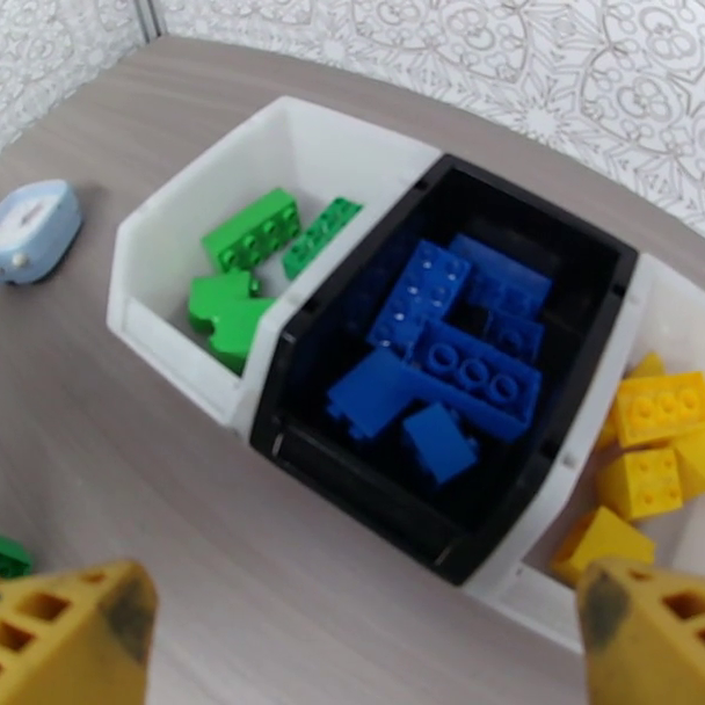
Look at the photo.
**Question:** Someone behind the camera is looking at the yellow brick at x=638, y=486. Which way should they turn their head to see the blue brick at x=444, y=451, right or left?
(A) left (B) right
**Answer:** (A)

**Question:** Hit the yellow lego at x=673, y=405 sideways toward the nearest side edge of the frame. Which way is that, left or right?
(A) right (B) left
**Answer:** (A)

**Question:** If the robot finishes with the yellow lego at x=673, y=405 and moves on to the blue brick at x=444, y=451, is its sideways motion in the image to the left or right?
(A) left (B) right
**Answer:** (A)

